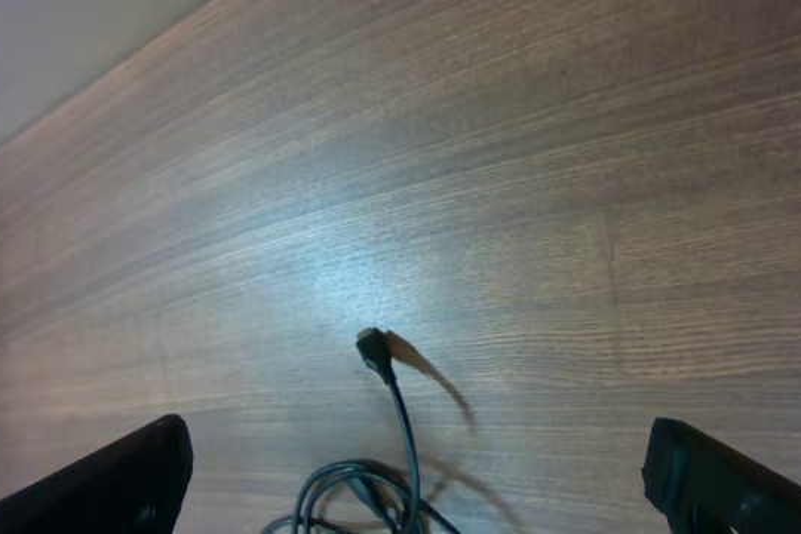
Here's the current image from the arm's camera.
How far do the arm's fingertips sit from the plug at column 374, row 352, in cm? 26.6 centimetres
